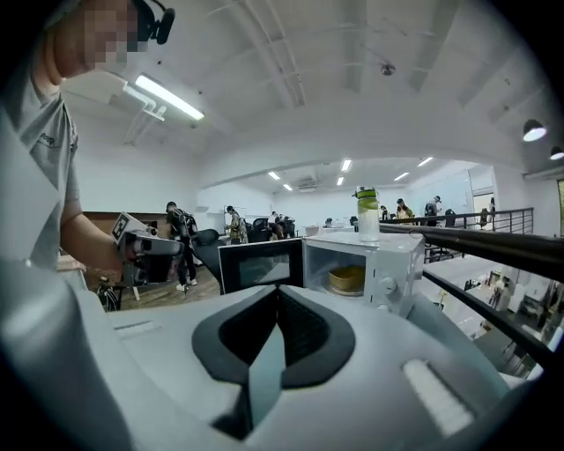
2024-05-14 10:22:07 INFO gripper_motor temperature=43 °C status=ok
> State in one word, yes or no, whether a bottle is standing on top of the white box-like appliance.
Yes
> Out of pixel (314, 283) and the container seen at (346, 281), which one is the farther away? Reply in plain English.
Pixel (314, 283) is the farther one.
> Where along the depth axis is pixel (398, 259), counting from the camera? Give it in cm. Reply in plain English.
Around 25 cm.
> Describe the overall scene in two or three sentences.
A wide-angle view looks past dark gripper jaws toward a white box-like appliance with its door open and a yellowish round object inside. A person in a light shirt stands at the left holding a device, and several other people are in the background. The setting is a large white room with ceiling lights and a dark railing on the right.
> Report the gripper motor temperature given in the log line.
43 °C
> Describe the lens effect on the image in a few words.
Strong fisheye distortion with dark corners
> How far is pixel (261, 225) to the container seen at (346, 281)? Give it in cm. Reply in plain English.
It comes to 186 cm.
